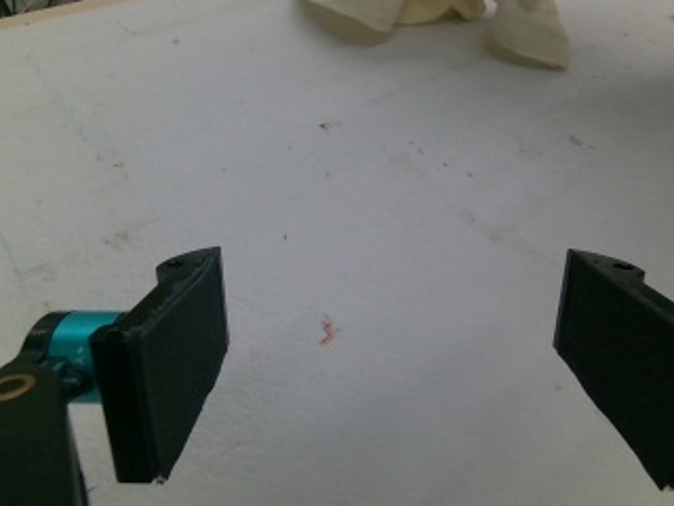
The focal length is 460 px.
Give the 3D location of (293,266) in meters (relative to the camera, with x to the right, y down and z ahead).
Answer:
(-0.019, 0.006, 0.201)

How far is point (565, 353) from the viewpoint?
9.8cm

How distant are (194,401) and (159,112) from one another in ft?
0.782

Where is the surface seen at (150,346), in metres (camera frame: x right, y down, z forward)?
(-0.028, 0.014, 0.070)

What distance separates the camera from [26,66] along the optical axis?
316 mm

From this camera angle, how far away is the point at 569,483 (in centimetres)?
14.4

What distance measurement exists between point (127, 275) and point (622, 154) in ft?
0.874

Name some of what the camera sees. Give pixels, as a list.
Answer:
- cloth (422, 11)

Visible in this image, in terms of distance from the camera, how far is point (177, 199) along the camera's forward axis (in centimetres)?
22.9

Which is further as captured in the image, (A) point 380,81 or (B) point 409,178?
(A) point 380,81

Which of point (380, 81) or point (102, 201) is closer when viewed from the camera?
point (102, 201)

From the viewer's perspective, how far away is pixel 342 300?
0.623 ft

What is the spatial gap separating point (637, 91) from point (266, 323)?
0.290 meters

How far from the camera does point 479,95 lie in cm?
29.4

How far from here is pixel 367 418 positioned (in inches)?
6.22

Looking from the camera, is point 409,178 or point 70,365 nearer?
point 70,365

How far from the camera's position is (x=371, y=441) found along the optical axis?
153 millimetres

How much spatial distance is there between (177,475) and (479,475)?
97mm
